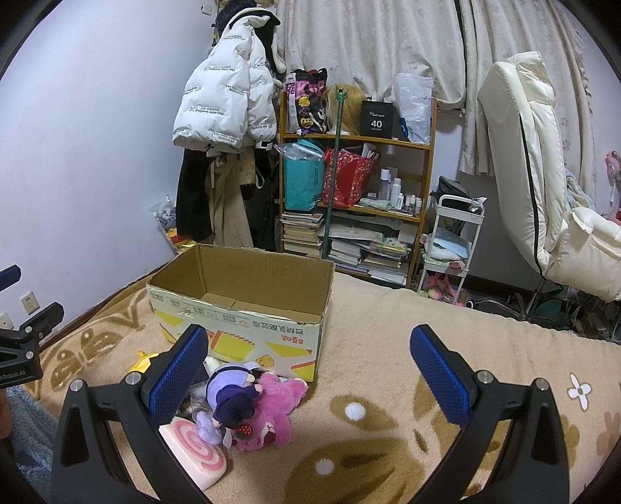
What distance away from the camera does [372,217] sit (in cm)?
110.1

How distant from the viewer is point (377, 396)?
0.273m

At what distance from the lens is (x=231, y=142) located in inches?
32.06

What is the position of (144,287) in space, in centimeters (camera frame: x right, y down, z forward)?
(-42.2, 7.8, 50.8)

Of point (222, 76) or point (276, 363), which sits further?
point (222, 76)

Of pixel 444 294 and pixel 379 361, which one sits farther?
pixel 444 294

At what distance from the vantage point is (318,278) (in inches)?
14.88

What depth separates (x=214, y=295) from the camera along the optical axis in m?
0.439

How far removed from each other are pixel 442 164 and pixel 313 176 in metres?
0.700

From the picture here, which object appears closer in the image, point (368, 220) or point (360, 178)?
point (360, 178)

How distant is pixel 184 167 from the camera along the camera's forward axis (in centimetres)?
98.0

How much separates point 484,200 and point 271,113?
3.125 ft

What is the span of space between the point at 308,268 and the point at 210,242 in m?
0.966

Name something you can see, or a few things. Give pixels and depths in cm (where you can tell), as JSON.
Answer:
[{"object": "purple doll", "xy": [233, 399], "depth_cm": 19.0}, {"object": "cardboard box", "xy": [247, 306]}]

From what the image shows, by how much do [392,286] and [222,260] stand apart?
0.969m

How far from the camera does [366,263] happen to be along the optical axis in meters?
1.178

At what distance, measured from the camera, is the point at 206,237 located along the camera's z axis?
1.145m

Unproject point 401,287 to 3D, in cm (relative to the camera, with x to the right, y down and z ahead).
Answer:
(45.8, 14.9, 112.9)
